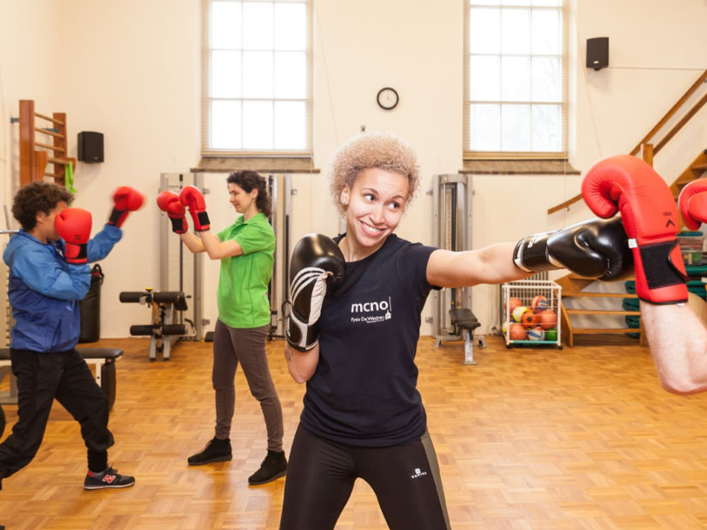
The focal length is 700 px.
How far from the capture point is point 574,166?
25.7 ft

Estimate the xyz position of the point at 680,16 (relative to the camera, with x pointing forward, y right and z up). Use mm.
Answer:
(7662, 3642, 2776)

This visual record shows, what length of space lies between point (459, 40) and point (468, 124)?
92cm

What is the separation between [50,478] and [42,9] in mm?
5308

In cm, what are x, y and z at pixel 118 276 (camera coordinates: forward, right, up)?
(768, -252, -13)

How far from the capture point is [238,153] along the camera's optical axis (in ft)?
26.0

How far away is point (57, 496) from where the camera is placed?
318 cm

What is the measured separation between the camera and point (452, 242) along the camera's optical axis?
743cm

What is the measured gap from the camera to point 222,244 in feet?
10.9

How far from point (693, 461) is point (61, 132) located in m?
6.37

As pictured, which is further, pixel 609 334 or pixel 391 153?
pixel 609 334

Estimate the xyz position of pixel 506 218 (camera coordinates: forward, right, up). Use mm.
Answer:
(7779, 1721, 518)

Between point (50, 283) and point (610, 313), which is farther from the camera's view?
point (610, 313)

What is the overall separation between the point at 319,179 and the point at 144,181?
73.2 inches

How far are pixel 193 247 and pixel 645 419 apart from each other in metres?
2.97

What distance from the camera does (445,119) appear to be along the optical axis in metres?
7.68

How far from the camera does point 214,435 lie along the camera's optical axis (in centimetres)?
390

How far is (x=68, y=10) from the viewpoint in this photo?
7.52 metres

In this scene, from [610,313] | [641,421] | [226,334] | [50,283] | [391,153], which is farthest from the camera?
[610,313]

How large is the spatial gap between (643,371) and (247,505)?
4.06m

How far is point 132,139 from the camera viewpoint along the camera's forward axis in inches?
299

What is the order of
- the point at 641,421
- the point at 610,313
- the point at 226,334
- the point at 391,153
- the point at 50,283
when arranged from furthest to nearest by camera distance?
the point at 610,313, the point at 641,421, the point at 226,334, the point at 50,283, the point at 391,153

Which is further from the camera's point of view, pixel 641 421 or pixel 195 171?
pixel 195 171
